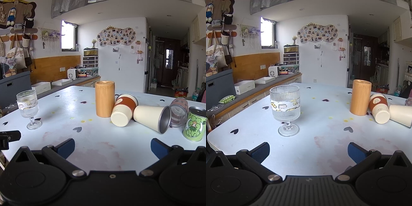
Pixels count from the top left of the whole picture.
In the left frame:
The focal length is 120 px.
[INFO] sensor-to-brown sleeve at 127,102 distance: 38 centimetres
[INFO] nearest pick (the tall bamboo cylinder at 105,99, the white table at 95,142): the white table
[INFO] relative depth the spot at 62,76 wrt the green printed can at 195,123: 225 centimetres
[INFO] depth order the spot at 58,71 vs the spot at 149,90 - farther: the spot at 149,90
